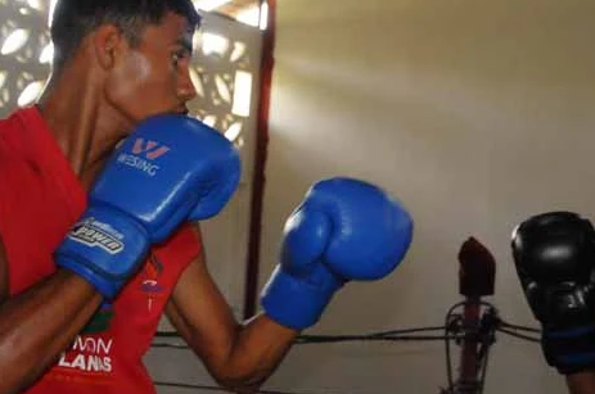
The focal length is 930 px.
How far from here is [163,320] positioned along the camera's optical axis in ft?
18.6

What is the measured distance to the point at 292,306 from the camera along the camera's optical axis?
138 cm

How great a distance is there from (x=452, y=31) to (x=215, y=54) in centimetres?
154

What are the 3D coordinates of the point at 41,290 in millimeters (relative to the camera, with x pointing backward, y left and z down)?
(-927, 249, 92)

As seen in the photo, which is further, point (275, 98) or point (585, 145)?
point (275, 98)

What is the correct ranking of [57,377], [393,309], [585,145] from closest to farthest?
[57,377] < [585,145] < [393,309]

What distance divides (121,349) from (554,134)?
383 centimetres

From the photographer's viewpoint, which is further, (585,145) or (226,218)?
(226,218)

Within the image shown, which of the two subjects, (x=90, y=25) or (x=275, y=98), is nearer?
(x=90, y=25)

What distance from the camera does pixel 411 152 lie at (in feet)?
17.4

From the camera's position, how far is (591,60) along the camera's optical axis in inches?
178

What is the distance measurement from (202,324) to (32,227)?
38cm

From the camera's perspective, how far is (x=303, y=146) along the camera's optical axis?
593 centimetres

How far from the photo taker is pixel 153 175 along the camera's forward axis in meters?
1.04

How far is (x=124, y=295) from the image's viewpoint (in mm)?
1173

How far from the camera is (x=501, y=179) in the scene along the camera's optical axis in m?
4.81

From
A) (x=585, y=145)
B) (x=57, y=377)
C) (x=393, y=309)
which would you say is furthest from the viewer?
(x=393, y=309)

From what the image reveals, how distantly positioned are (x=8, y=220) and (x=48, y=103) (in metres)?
0.20

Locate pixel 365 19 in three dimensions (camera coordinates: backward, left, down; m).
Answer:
(-5.72, -0.42, -1.09)

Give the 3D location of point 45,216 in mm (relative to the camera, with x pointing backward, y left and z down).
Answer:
(-1074, 283, 22)

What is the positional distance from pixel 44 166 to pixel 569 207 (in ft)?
12.3

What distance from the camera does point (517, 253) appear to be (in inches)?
63.6

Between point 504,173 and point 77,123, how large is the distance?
3886 mm
